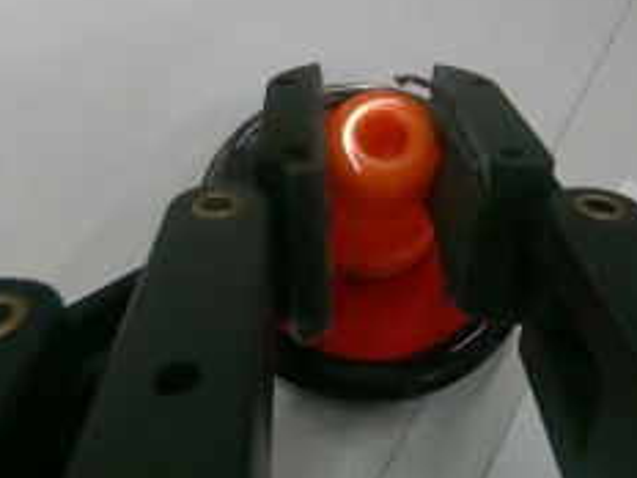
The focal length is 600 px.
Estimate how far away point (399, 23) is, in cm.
16.2
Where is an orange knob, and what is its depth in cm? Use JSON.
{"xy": [380, 138], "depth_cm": 10.3}
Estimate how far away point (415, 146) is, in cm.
9.9
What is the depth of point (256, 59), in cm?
15.2
